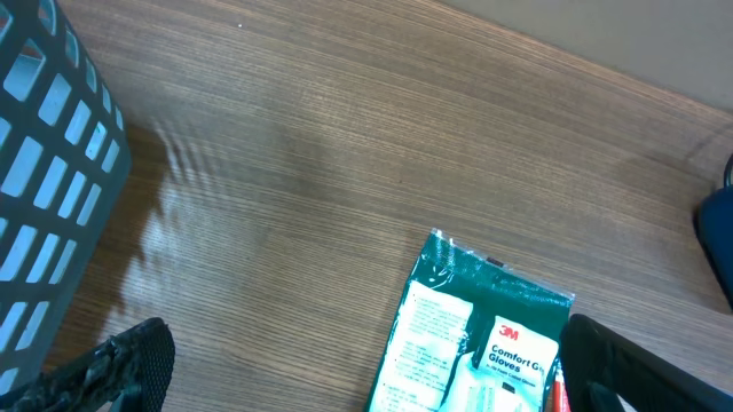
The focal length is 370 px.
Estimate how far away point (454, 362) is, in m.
0.28
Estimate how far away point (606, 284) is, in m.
0.34
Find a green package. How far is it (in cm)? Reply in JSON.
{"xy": [470, 358], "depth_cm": 28.1}
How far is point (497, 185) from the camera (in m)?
0.34
